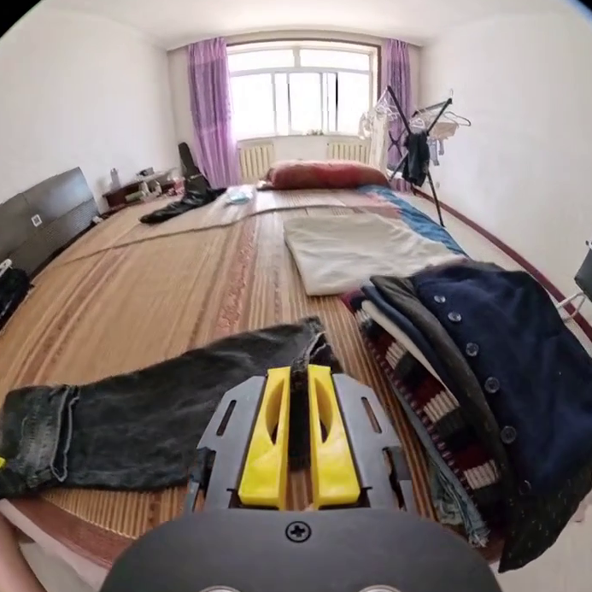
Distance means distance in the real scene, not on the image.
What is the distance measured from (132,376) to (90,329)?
371 mm

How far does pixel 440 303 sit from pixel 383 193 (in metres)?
1.11

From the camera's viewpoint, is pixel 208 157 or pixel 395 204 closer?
pixel 395 204

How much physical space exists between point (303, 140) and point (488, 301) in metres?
4.93

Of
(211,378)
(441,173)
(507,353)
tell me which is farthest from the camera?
(441,173)

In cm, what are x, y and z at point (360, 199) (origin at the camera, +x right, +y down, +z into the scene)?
(34.5, -53.4, 125.1)

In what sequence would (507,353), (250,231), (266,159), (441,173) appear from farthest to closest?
(266,159), (441,173), (250,231), (507,353)

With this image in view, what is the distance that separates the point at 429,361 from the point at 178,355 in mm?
530

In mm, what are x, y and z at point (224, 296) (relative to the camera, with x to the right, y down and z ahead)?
(-210, -1, 692)

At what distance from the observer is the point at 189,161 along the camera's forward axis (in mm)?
4199

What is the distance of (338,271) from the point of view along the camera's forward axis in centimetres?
69.9

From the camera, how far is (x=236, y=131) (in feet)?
13.88

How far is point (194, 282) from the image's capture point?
2.567 feet

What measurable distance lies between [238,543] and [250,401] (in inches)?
2.09

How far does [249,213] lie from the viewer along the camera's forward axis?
1.30 metres

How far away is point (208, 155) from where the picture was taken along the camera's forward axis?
417.1cm

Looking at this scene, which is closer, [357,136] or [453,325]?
[453,325]

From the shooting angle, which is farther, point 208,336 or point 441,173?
point 441,173

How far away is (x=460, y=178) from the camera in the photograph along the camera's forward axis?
2.79 meters

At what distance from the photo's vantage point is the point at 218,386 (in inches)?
17.04

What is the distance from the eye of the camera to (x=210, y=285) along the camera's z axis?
0.75m

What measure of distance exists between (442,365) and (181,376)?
1.634 feet

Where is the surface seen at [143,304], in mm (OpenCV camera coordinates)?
(-509, 10, 716)
